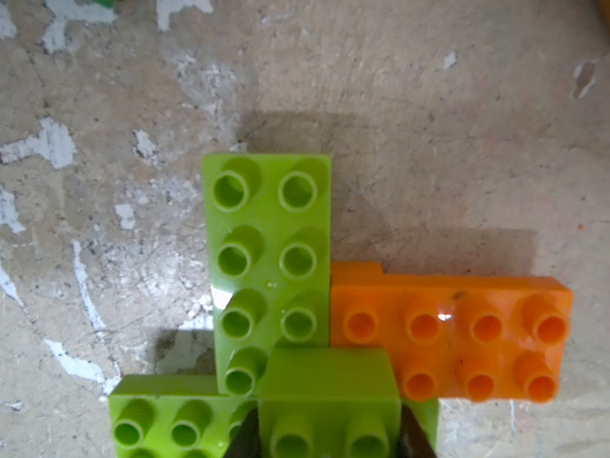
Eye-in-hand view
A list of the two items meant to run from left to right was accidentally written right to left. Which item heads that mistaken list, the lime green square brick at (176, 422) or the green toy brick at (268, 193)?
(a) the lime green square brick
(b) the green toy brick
(b) the green toy brick
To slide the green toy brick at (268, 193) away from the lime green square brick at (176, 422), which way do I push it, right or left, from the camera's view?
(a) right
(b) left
(a) right
